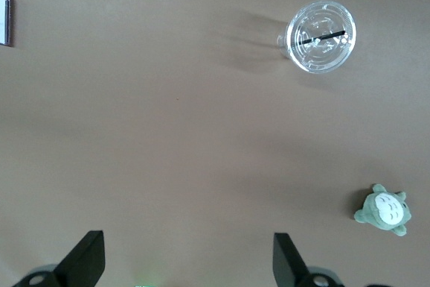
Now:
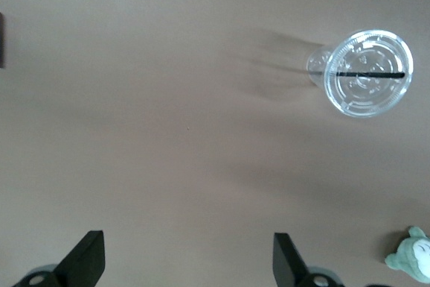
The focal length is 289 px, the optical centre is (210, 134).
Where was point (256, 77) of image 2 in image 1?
[235, 52]
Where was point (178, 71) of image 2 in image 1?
[167, 47]
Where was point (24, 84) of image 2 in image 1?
[32, 61]
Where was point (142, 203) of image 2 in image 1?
[137, 169]
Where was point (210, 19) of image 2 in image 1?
[194, 2]
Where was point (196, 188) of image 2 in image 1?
[185, 154]
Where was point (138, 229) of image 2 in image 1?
[134, 194]
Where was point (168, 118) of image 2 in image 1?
[160, 90]
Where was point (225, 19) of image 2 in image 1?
[207, 1]
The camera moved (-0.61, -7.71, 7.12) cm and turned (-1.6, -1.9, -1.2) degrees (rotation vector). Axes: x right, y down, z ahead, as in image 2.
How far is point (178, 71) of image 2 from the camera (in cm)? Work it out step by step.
Match in image 1: (167, 47)
Lens distortion: small
Corrected for the turn = (167, 47) rotated by (1.6, 1.9, 1.2) degrees = (178, 38)
Shift in y = 38 - 71 = -33 px
Pixels from centre = 38 - 134 = -96 px
Depth = (focal length × move down - pixels from centre × move ahead) / shift = (289 × (-7.71) - (-96) × 7.12) / (-33) = (-2228.19 - (-683.52)) / (-33) = -1544.67 / (-33) = 46.8 cm
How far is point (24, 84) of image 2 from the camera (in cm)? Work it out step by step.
Match in image 1: (32, 61)
Lens distortion: small
Corrected for the turn = (32, 61) rotated by (1.6, 1.9, 1.2) degrees = (45, 50)
Shift in y = 50 - 84 = -34 px
Pixels from centre = 50 - 134 = -84 px
Depth = (focal length × move down - pixels from centre × move ahead) / shift = (289 × (-7.71) - (-84) × 7.12) / (-34) = (-2228.19 - (-598.08)) / (-34) = -1630.11 / (-34) = 47.9 cm
